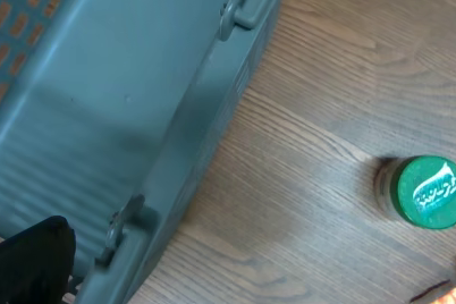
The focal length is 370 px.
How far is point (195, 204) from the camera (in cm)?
41.1
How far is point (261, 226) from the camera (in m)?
0.405
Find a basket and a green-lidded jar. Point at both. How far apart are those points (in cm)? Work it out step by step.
Basket: at (93, 6), depth ≈ 44.3 cm
Green-lidded jar: at (421, 182), depth ≈ 32.6 cm
Offset in the image plane ≈ 39.5 cm
Depth offset = 44.3 − 32.6 = 11.7 cm
Total distance = √(offset in the image plane² + depth offset²) = √(39.5² + 11.7²) = 41.2 cm
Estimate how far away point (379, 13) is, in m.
0.447
